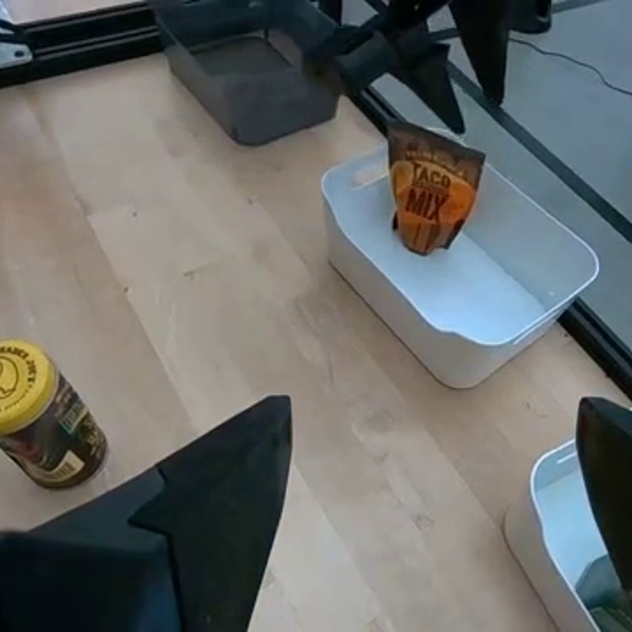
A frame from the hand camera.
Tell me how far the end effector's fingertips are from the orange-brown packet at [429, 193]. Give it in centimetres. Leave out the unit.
37.6
